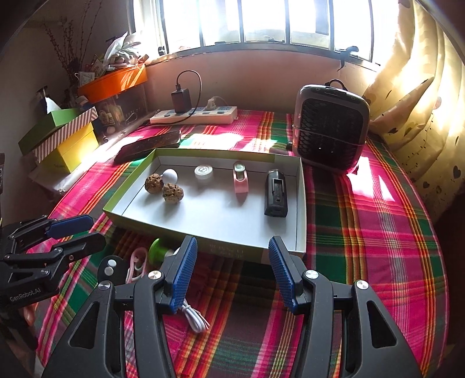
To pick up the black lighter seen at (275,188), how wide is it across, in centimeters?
about 2.6 centimeters
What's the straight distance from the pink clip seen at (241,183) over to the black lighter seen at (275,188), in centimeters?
about 4.4 centimeters
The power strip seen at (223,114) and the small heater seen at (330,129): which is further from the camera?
the power strip
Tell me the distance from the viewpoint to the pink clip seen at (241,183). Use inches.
about 9.0 inches
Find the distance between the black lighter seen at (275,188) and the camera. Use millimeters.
about 212 millimeters
